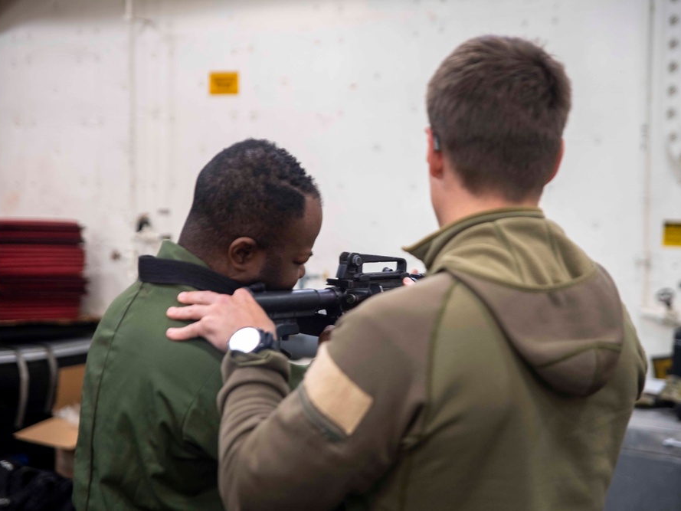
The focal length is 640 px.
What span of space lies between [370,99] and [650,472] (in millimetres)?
1900

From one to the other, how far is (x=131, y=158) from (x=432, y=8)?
69.1 inches

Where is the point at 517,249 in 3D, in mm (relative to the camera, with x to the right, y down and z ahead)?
(226, -8, 818)

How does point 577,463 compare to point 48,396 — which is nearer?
point 577,463

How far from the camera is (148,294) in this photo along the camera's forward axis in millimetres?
1164

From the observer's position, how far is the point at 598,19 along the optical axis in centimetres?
256

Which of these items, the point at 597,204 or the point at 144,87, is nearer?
the point at 597,204

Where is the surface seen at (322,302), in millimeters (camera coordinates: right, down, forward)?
(-37, 99, 1361)

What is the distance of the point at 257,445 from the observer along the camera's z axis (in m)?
0.79

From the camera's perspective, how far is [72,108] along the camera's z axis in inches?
142

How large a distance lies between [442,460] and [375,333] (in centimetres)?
17

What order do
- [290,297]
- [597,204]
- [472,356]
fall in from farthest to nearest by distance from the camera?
[597,204] > [290,297] > [472,356]

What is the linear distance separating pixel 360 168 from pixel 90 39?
1.74 m

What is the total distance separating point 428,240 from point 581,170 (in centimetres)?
196

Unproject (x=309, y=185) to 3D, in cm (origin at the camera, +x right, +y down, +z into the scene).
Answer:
(-6, -14, 130)

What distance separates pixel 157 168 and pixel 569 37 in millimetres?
2126

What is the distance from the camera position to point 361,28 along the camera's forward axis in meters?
2.98

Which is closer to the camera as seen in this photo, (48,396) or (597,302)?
(597,302)

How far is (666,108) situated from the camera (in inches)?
97.8

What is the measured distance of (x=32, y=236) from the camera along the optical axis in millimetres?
3425

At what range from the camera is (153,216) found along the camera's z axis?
11.4ft

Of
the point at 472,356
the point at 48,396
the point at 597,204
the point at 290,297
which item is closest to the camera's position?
the point at 472,356

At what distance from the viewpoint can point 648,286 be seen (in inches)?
100
